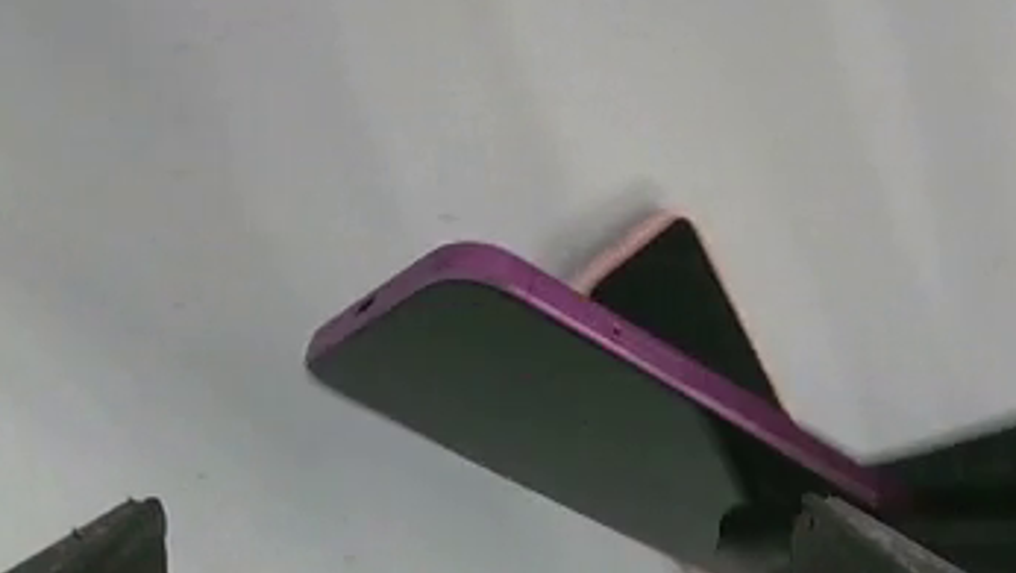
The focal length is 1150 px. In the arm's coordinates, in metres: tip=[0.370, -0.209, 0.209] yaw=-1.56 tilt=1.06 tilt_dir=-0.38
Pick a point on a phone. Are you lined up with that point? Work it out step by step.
Phone: pixel (532, 389)
Spot straight below the gripper: (68, 469)
Offset right in the picture ≈ 0.055 m
Offset up in the picture ≈ 0.018 m
Picture right, in the arm's axes = (cos(yaw), sin(yaw)) = (cos(-1.56), sin(-1.56)) = (0.011, -1.000)
Picture up, in the arm's axes = (-sin(yaw), cos(yaw)) = (1.000, 0.011)
Move = offset right × picture right + offset up × picture up = 0.055 × (0.011, -1.000) + 0.018 × (1.000, 0.011) = (0.019, -0.055) m
Target = tip + move = (0.370, -0.209) + (0.019, -0.055) = (0.389, -0.264) m
Length of the move = √(0.019² + (-0.055)²) = 0.058 m
Lined up (within 0.02 m)? 0.058 ≥ 0.02, so no
